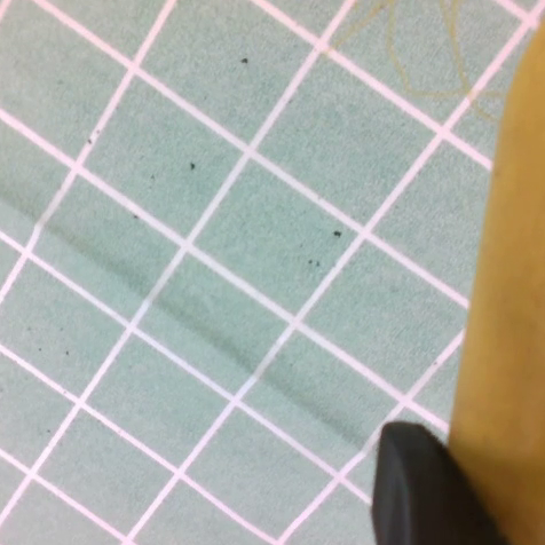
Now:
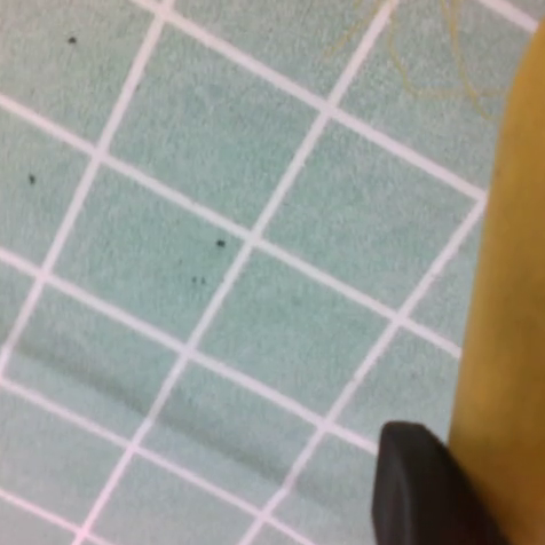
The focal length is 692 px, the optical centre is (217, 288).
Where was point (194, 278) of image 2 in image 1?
[310, 261]
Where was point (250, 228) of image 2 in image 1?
[364, 223]
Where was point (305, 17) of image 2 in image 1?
[433, 59]
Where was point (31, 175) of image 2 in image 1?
[192, 163]
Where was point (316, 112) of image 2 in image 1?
[434, 134]
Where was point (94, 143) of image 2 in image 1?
[247, 142]
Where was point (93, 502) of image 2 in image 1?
[194, 446]
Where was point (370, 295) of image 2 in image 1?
[457, 291]
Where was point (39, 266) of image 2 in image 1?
[184, 237]
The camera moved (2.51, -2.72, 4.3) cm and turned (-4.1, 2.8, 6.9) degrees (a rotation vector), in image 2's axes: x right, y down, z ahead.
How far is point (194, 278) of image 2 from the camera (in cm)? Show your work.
In image 1: (310, 261)
Lens distortion: small
With the camera's turn undone = (310, 261) rotated by (4.1, -2.8, -6.9) degrees = (269, 203)
Shift in x = 269 - 194 = 75 px
Pixels from centre = 269 - 217 = 52 px
Depth = (focal length * move right - pixels from centre * move ahead) / shift = (692 * 2.51 - 52 * 4.3) / 75 = (1736.92 - 223.6) / 75 = 1513.32 / 75 = 20.2 cm
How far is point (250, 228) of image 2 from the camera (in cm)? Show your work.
In image 1: (364, 223)
Lens distortion: small
With the camera's turn undone = (364, 223) rotated by (4.1, -2.8, -6.9) degrees = (319, 158)
Shift in y = 158 - 228 = -70 px
Pixels from centre = 158 - 288 = -130 px
Depth = (focal length * move down - pixels from centre * move ahead) / shift = (692 * (-2.72) - (-130) * 4.3) / (-70) = (-1882.24 - (-559)) / (-70) = -1323.24 / (-70) = 18.9 cm
